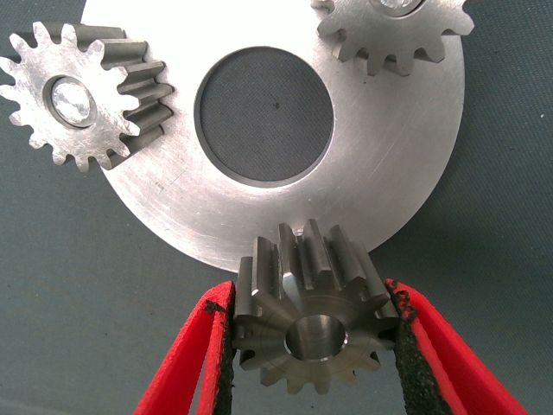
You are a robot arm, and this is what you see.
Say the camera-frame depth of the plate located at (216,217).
I'd say 14.4 cm.

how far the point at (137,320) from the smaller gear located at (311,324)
It's about 13.8 cm.

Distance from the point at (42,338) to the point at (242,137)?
Approximately 17.9 cm.

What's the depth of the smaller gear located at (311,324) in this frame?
Roughly 8.5 cm from the viewpoint.

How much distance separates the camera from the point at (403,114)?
I'd estimate 12.1 cm.

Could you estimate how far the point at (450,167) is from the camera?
13.4 cm, roughly.

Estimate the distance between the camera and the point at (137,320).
Its depth is about 18.5 cm.

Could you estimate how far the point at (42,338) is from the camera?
19.8 cm.

